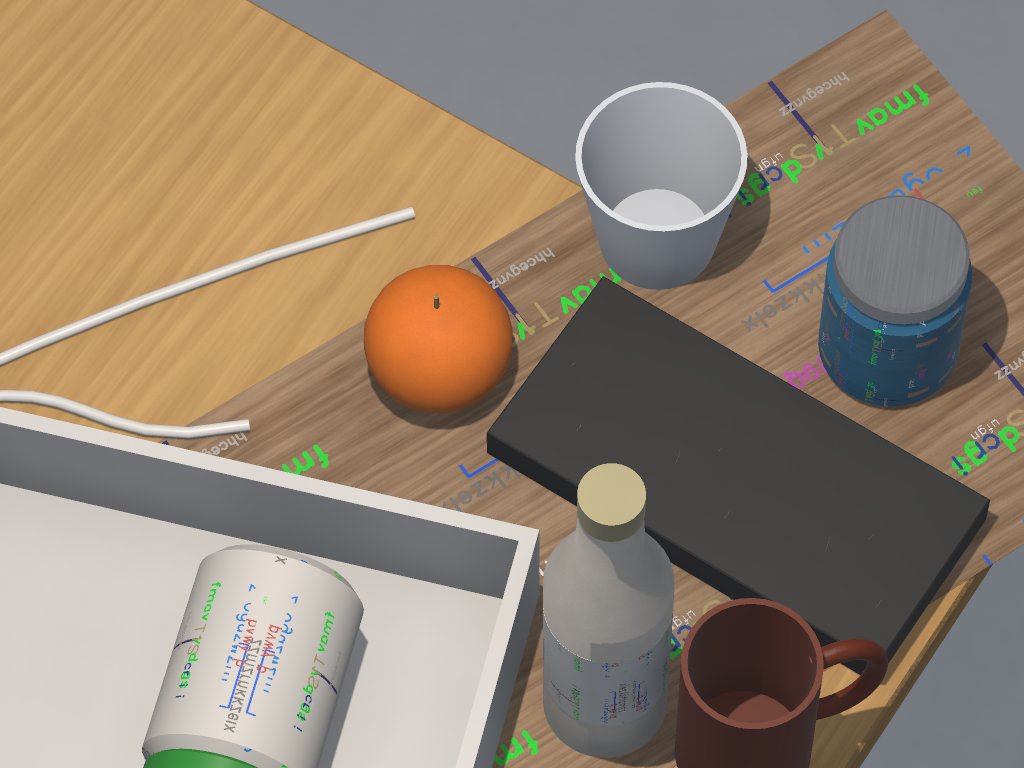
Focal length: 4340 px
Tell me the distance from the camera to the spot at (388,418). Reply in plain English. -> 2.17 m.
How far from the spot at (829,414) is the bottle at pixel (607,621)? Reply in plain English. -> About 0.24 m.
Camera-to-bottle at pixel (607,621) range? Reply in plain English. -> I'd estimate 1.95 m.
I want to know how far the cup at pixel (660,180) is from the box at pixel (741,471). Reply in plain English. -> I'd say 0.18 m.
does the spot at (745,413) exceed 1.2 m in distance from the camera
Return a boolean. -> True
